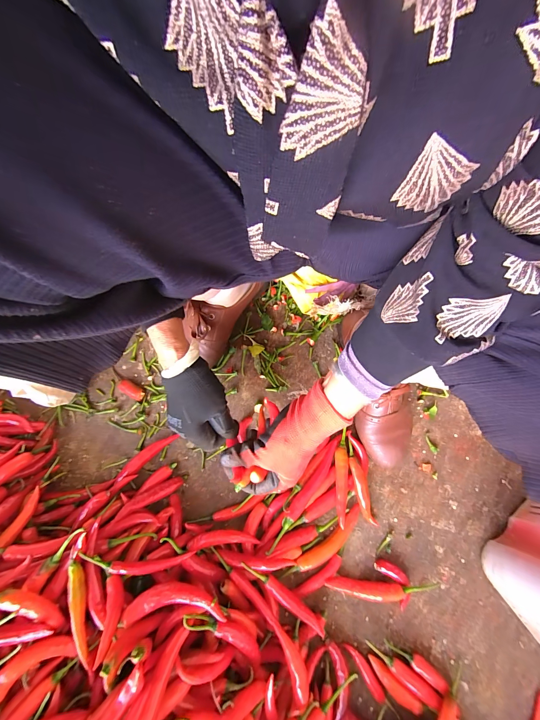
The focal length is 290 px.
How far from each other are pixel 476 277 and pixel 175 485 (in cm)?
43.0

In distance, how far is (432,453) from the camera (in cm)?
45.4

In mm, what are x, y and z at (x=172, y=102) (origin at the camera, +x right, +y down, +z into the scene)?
(-39, -102, 116)

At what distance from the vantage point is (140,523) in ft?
1.30

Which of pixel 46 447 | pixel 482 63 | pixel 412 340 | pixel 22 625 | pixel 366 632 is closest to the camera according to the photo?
pixel 482 63

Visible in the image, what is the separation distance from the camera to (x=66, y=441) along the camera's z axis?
0.45m

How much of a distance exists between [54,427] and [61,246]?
1.470 feet

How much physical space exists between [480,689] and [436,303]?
0.52 metres

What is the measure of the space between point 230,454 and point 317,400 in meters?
0.12

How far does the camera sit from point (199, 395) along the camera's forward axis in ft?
1.09

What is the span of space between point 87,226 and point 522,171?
21.4cm

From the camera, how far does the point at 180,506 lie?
42.4 cm

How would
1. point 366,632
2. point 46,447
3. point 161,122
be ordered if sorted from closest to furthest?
point 161,122 < point 366,632 < point 46,447

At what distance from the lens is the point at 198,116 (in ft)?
0.39

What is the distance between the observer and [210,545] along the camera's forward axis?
0.39 metres

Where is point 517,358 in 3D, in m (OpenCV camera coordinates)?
(0.194, -0.001, 0.229)

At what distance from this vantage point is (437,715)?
14.13 inches

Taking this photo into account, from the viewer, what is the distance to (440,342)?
0.22 m

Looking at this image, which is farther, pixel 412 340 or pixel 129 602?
pixel 129 602

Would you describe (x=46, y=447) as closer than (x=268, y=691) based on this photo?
No

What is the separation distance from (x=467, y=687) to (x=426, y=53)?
0.64 m

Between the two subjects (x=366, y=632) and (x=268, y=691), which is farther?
(x=366, y=632)

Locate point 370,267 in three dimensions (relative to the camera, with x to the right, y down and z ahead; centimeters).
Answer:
(10.4, -9.5, 30.0)
